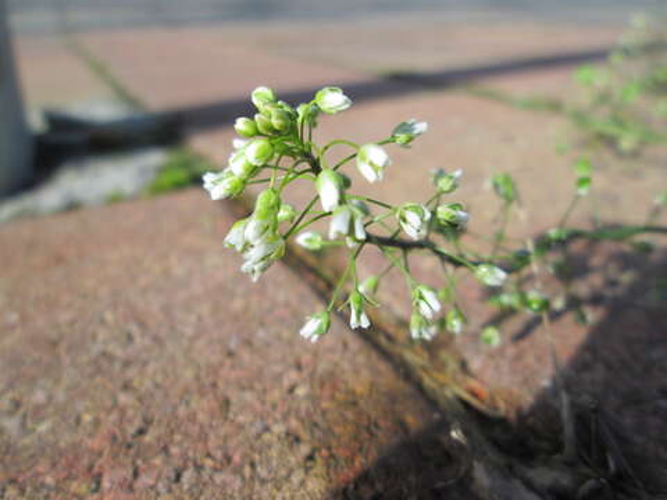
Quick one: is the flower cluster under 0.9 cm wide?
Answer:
Nope.
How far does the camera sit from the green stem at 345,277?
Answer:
Around 8.3 cm.
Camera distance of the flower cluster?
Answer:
Around 7.6 cm.
